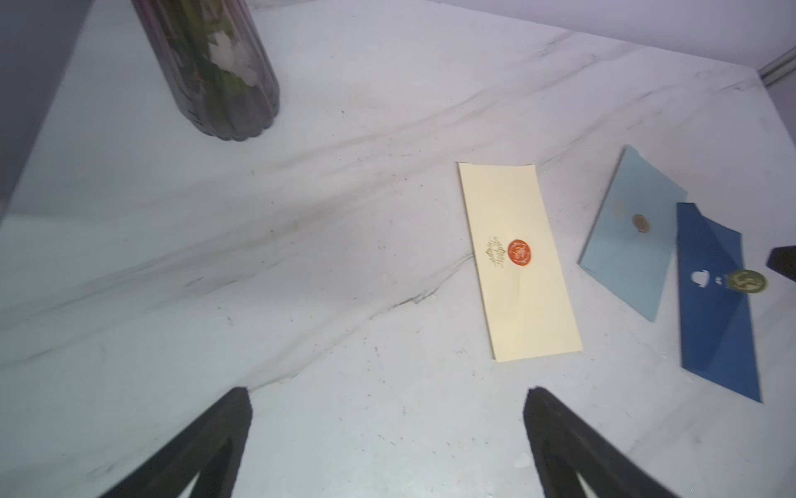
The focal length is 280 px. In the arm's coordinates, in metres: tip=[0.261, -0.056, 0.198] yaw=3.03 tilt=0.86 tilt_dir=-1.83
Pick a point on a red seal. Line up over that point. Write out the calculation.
Red seal: pixel (518, 251)
Going straight down, the gripper lands at: (358, 378)
Offset right in the picture ~ 0.184 m
Offset up in the picture ~ 0.128 m
Picture right, in the arm's axes = (cos(yaw), sin(yaw)) = (cos(3.03), sin(3.03)) = (-0.994, 0.111)
Picture up, in the arm's axes = (-sin(yaw), cos(yaw)) = (-0.111, -0.994)
Move = offset right * picture right + offset up * picture up = 0.184 * (-0.994, 0.111) + 0.128 * (-0.111, -0.994) = (-0.197, -0.107) m
Target = tip + move = (0.261, -0.056) + (-0.197, -0.107) = (0.064, -0.163) m
Length of the move = sqrt((-0.197)**2 + (-0.107)**2) = 0.224 m
Lined up before the move (within 0.02 m)? 0.224 >= 0.02, so no
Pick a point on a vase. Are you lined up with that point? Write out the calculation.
Vase: pixel (202, 37)
Going straight down, the gripper lands at: (358, 378)
Offset right in the picture ~ -0.139 m
Offset up in the picture ~ 0.234 m
Picture right, in the arm's axes = (cos(yaw), sin(yaw)) = (cos(3.03), sin(3.03)) = (-0.994, 0.111)
Picture up, in the arm's axes = (-sin(yaw), cos(yaw)) = (-0.111, -0.994)
Move = offset right * picture right + offset up * picture up = -0.139 * (-0.994, 0.111) + 0.234 * (-0.111, -0.994) = (0.112, -0.248) m
Target = tip + move = (0.261, -0.056) + (0.112, -0.248) = (0.373, -0.304) m
Length of the move = sqrt(0.112**2 + (-0.248)**2) = 0.272 m
Lined up (within 0.02 m)? 0.272 >= 0.02, so no
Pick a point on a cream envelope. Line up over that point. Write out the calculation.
Cream envelope: pixel (532, 324)
Going straight down, the gripper lands at: (358, 378)
Offset right in the picture ~ 0.190 m
Offset up in the picture ~ 0.050 m
Picture right, in the arm's axes = (cos(yaw), sin(yaw)) = (cos(3.03), sin(3.03)) = (-0.994, 0.111)
Picture up, in the arm's axes = (-sin(yaw), cos(yaw)) = (-0.111, -0.994)
Move = offset right * picture right + offset up * picture up = 0.190 * (-0.994, 0.111) + 0.050 * (-0.111, -0.994) = (-0.194, -0.029) m
Target = tip + move = (0.261, -0.056) + (-0.194, -0.029) = (0.067, -0.085) m
Length of the move = sqrt((-0.194)**2 + (-0.029)**2) = 0.196 m
Lined up before the move (within 0.02 m)? 0.196 >= 0.02, so no
